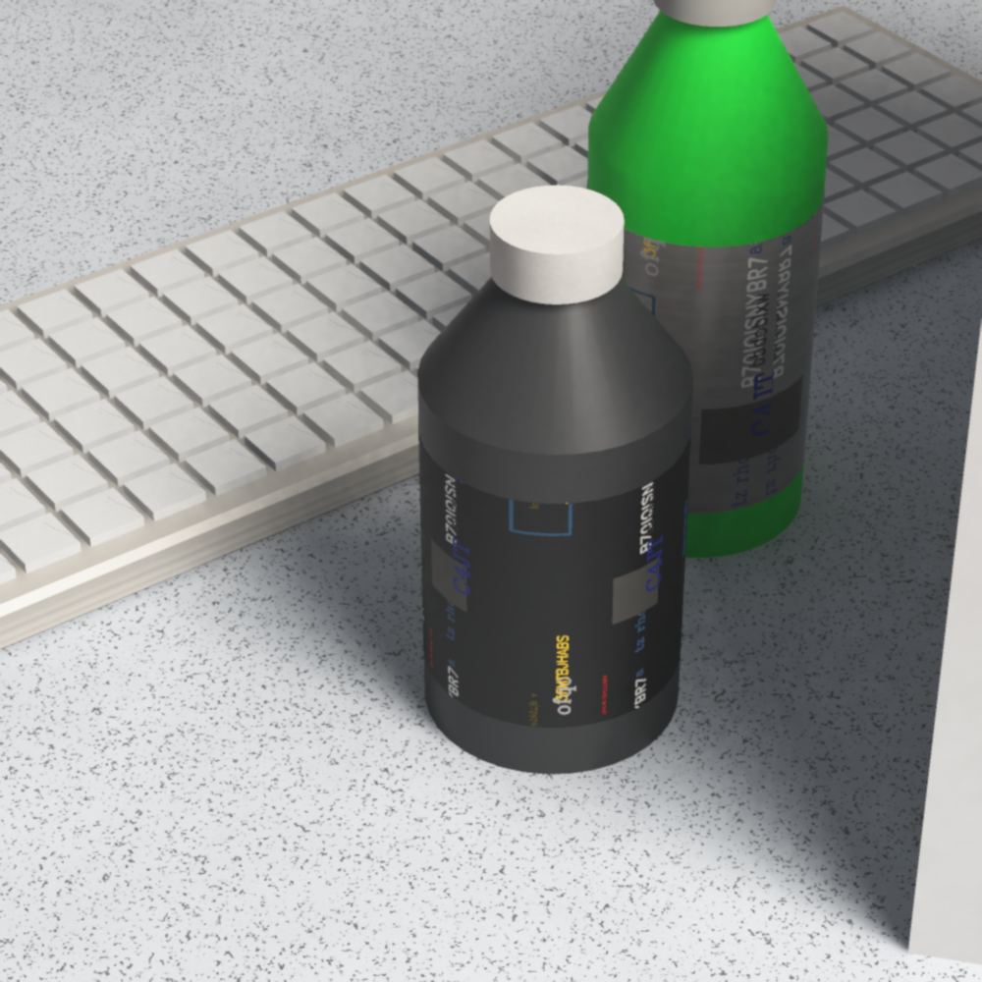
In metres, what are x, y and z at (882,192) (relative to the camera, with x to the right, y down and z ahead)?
(0.121, -0.092, 0.885)

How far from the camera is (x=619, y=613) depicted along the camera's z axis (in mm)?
669

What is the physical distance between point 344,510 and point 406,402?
0.119ft

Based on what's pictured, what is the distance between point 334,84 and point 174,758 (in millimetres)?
347

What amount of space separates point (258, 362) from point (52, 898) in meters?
0.201

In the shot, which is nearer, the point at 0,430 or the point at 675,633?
the point at 675,633

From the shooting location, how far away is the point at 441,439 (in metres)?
0.652

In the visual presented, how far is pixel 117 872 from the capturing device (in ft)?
2.188

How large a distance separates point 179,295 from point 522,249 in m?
0.232

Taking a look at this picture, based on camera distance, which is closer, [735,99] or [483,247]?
[735,99]

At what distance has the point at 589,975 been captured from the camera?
640mm

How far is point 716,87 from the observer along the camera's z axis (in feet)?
2.273

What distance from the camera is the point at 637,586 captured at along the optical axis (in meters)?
0.668

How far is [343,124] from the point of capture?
95.6cm

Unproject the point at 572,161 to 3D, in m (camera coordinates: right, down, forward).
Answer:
(0.026, -0.104, 0.901)

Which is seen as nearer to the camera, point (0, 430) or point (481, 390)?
point (481, 390)

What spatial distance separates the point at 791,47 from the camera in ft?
3.159

